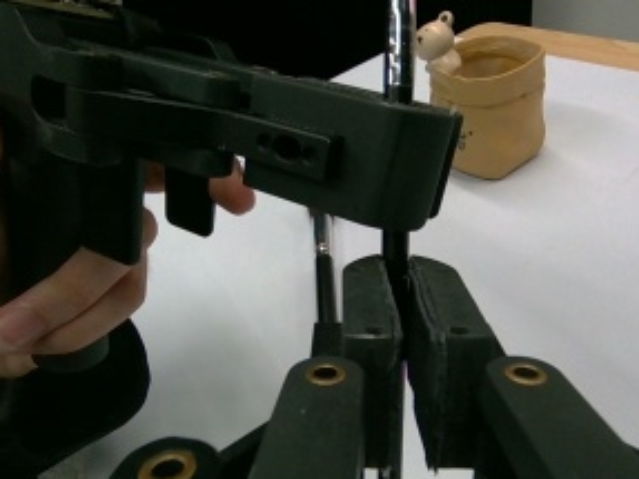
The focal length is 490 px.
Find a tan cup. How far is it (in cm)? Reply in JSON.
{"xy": [493, 88], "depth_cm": 30.3}
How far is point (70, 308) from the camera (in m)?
0.149
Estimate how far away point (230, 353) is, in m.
0.289
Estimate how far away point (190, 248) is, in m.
0.383
